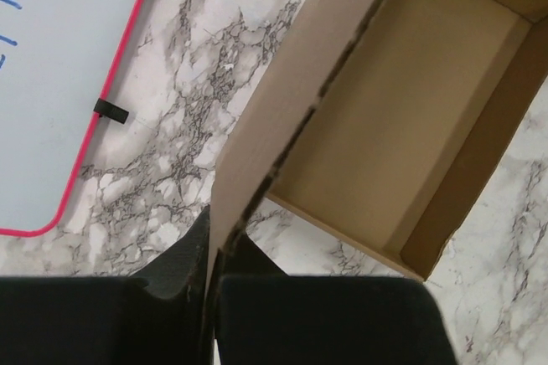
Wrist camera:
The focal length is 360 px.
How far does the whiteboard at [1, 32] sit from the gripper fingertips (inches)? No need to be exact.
10 inches
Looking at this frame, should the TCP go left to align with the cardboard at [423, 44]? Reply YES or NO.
NO
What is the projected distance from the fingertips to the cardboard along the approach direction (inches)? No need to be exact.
9 inches
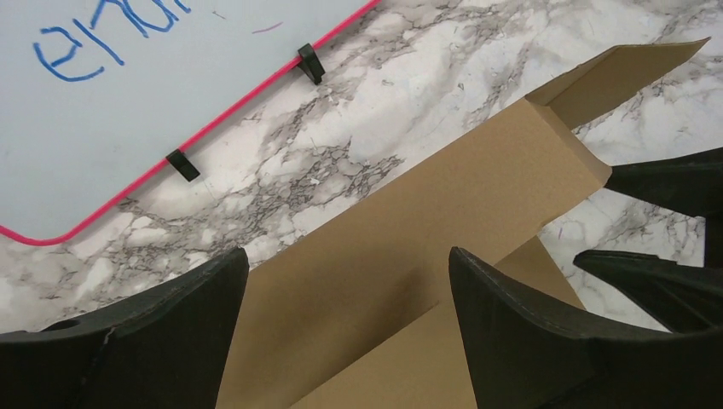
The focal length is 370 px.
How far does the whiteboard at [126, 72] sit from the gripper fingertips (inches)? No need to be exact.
10 inches
